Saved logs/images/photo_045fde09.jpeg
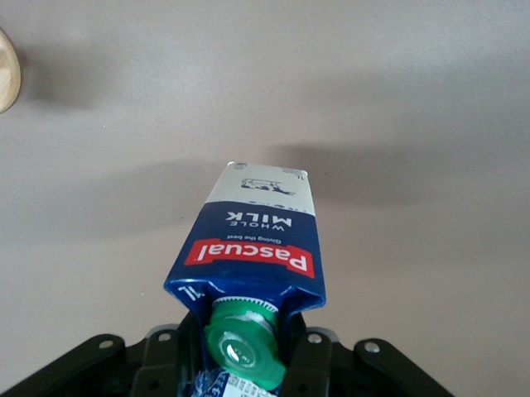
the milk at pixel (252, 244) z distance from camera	14.2 cm.
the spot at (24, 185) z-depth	44.9 cm.
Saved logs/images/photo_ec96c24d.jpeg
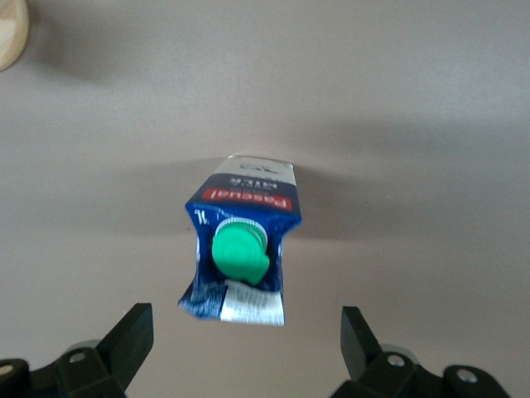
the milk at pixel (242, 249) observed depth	17.6 cm.
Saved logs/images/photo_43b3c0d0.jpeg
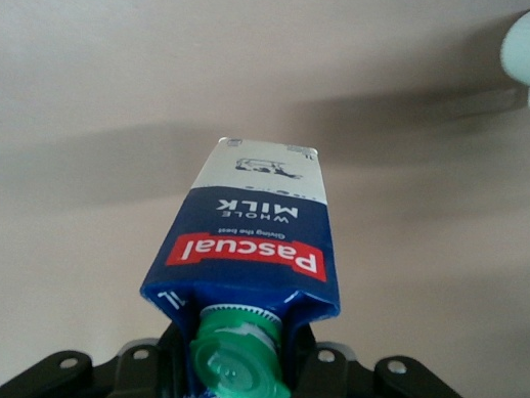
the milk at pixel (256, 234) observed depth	14.5 cm.
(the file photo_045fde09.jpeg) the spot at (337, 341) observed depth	12.3 cm.
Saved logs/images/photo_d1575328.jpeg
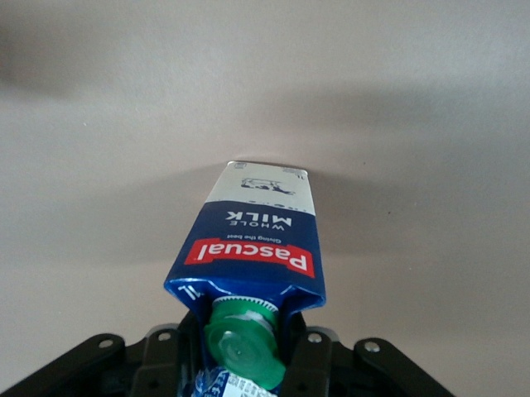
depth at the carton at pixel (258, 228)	16.5 cm.
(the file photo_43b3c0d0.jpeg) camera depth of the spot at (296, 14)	39.2 cm.
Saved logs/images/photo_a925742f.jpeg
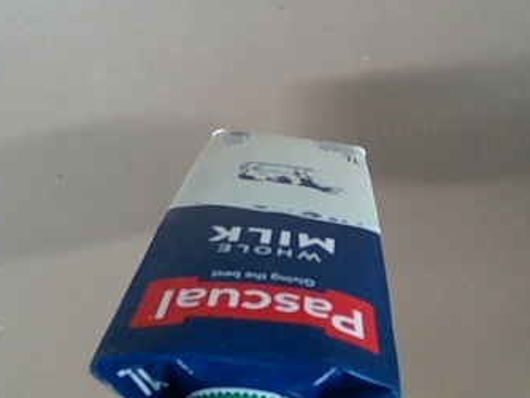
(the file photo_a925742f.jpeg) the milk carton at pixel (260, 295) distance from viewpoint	14.0 cm.
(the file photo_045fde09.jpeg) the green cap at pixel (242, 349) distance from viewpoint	11.8 cm.
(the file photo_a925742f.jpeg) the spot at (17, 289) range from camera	50.8 cm.
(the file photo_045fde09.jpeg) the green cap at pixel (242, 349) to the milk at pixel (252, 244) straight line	4.3 cm.
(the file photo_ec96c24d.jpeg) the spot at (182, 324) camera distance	43.2 cm.
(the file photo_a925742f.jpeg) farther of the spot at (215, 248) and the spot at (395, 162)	The spot at (395, 162).
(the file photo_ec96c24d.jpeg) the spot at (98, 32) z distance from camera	33.4 cm.
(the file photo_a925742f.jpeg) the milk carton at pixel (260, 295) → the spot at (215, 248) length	2.4 cm.
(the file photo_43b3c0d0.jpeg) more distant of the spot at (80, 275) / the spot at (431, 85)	The spot at (80, 275).
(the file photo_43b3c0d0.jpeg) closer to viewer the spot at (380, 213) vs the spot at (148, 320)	The spot at (380, 213).
